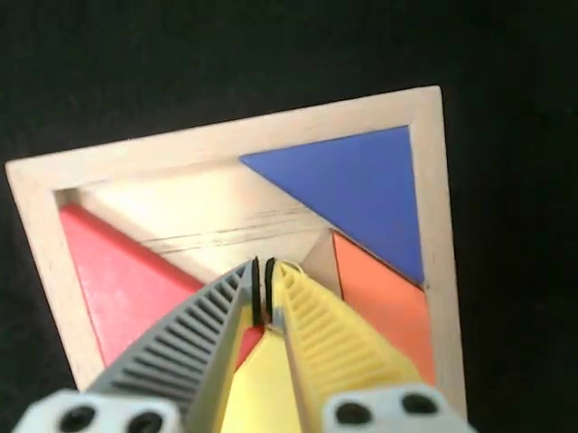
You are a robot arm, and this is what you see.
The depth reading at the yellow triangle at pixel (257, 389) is 0.13 m.
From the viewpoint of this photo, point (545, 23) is 0.12 m away.
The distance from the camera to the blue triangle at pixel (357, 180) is 0.12 m.
